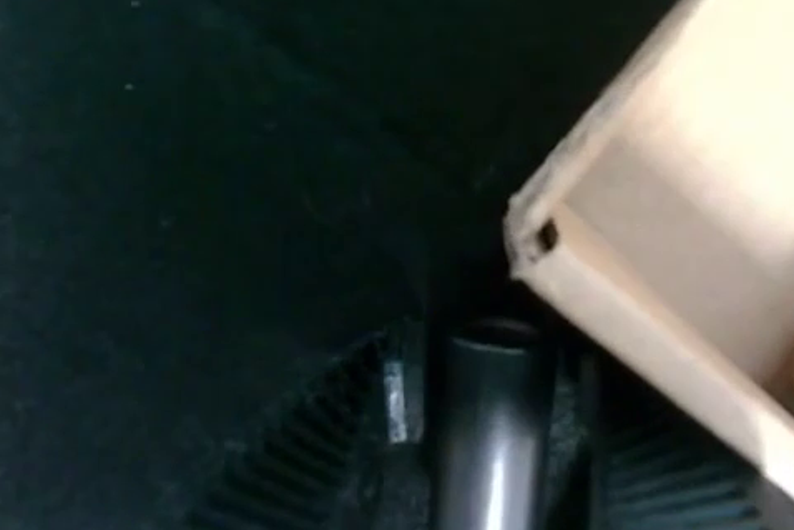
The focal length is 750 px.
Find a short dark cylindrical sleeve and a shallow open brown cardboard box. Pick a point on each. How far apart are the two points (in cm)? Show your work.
Short dark cylindrical sleeve: pixel (487, 456), depth ≈ 10.8 cm
Shallow open brown cardboard box: pixel (713, 208), depth ≈ 12.2 cm
Offset across the image ≈ 5.2 cm
Depth offset = 12.2 − 10.8 = 1.4 cm
Straight-line distance = √(offset across the image² + depth offset²) = √(5.2² + 1.4²) = 5.4 cm
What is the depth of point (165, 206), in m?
0.123
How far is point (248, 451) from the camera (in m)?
0.096
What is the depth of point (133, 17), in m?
0.119
